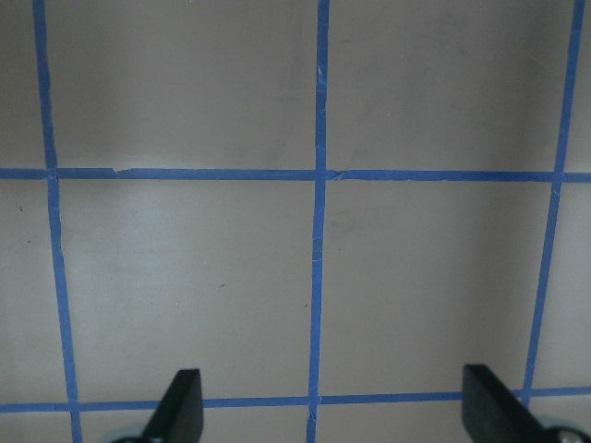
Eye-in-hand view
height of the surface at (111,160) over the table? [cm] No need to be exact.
It's 0 cm up.
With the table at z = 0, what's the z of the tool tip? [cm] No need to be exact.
The drop is 26 cm.
